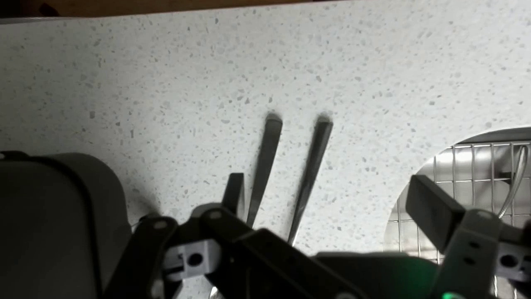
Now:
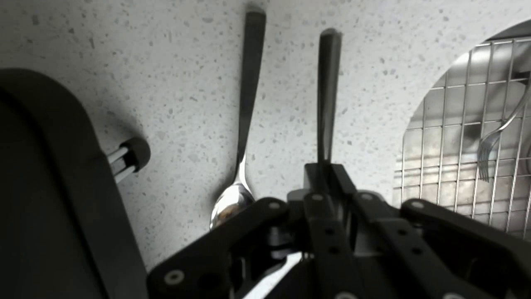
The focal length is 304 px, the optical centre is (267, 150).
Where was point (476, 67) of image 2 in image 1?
[461, 166]
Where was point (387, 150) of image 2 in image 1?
[373, 237]
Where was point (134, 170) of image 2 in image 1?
hidden
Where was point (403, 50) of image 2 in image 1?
[381, 152]
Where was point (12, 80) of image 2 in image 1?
[77, 162]
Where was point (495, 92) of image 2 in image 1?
[482, 189]
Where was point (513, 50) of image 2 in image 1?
[493, 153]
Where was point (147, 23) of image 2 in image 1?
[178, 121]
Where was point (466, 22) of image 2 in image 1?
[430, 134]
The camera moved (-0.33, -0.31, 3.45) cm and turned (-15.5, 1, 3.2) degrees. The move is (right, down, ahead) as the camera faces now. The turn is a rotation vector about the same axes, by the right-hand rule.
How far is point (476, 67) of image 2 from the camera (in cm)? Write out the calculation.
Match in image 1: (461, 166)
Lens distortion: small
Corrected for the turn = (461, 166) rotated by (15.5, -1, -3.2) degrees = (457, 72)
Shift in x = 457 - 476 = -19 px
Pixels from centre = 457 - 267 = 190 px
Depth = (focal length * move right - pixels from centre * move ahead) / shift = (304 * (-0.33) - 190 * 3.45) / (-19) = (-100.32 - 655.5) / (-19) = -755.82 / (-19) = 39.8 cm
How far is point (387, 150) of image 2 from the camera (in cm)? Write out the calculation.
Match in image 1: (373, 237)
Lens distortion: small
Corrected for the turn = (373, 237) rotated by (15.5, -1, -3.2) degrees = (366, 147)
Shift in x = 366 - 387 = -21 px
Pixels from centre = 366 - 267 = 99 px
Depth = (focal length * move right - pixels from centre * move ahead) / shift = (304 * (-0.33) - 99 * 3.45) / (-21) = (-100.32 - 341.55) / (-21) = -441.87 / (-21) = 21.0 cm
